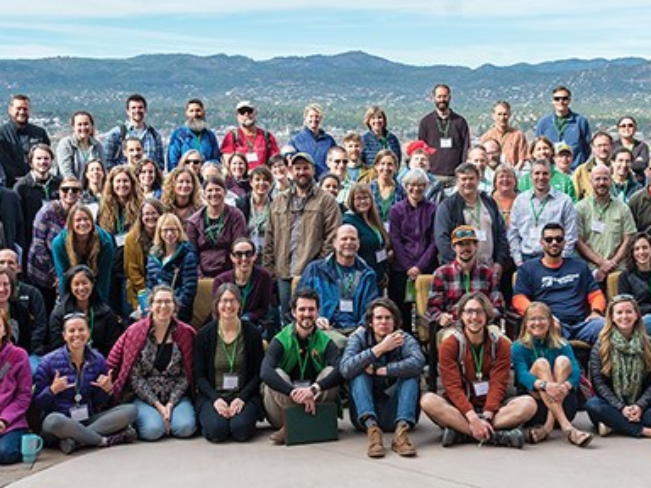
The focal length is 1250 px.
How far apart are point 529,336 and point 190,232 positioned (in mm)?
2466

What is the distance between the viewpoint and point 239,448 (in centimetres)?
702

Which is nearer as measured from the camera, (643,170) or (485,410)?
(485,410)

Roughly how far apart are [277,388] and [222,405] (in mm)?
323

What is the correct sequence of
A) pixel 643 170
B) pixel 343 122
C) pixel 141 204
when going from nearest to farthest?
pixel 141 204
pixel 643 170
pixel 343 122

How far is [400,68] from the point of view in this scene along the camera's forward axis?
49.1 meters

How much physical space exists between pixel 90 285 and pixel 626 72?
41.8 metres

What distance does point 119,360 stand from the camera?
7.30 metres

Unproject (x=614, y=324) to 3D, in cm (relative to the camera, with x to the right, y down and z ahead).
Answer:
(170, 47, 728)

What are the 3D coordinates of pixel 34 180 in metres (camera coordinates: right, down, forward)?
(-2.19, -0.48, 9.53)

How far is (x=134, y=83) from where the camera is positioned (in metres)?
39.2

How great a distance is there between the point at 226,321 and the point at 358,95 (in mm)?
33642

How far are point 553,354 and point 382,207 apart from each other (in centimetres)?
227

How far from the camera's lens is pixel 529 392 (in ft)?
23.6

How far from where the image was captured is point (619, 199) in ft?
29.2

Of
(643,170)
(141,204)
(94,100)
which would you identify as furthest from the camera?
(94,100)

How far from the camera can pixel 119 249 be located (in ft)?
27.9

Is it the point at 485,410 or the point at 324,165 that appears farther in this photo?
the point at 324,165

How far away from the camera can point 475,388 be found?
7.14m

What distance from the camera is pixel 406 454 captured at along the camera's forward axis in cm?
674

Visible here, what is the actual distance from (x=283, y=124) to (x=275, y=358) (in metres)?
9.68

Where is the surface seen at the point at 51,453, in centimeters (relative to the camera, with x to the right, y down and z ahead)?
(-150, 115, 694)

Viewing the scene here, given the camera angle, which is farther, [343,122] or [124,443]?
[343,122]
